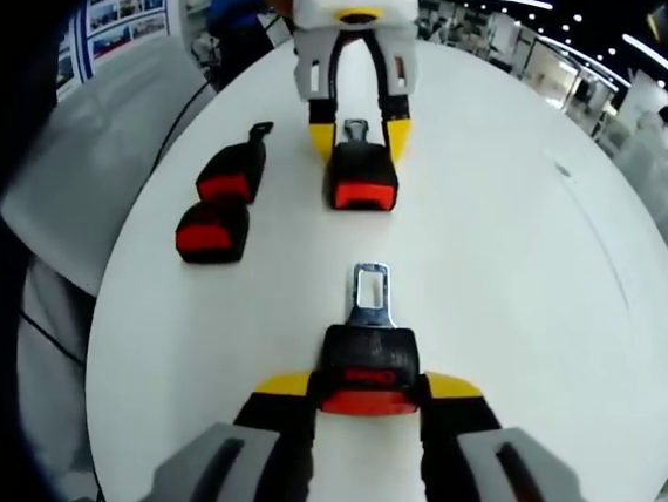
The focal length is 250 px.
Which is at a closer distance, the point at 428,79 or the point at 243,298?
the point at 243,298

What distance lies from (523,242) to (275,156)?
257mm

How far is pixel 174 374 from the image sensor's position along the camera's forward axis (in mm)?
123

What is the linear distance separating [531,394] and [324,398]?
0.468ft

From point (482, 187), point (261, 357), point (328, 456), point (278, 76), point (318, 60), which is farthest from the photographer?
point (278, 76)

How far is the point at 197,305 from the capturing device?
0.151 metres

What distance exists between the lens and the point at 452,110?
0.334m

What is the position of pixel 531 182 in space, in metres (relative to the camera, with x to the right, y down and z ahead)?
(0.249, -0.094, 0.234)

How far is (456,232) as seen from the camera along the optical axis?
0.601 feet

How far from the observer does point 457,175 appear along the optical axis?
0.743ft

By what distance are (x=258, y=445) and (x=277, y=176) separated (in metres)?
0.213

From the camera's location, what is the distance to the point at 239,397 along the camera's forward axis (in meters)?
0.119

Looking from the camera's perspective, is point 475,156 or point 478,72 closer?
point 475,156

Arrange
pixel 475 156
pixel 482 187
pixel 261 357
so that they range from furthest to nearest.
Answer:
pixel 475 156, pixel 482 187, pixel 261 357

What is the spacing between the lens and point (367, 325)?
0.138 m

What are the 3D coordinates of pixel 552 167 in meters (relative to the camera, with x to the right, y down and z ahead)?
(0.349, -0.146, 0.267)

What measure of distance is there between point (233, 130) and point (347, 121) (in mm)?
150

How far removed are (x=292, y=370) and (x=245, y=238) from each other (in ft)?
0.317

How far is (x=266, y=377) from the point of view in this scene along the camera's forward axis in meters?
0.126

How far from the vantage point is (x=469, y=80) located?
51.4cm

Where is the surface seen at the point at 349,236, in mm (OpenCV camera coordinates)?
(12, -11, 181)

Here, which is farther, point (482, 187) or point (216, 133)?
point (216, 133)
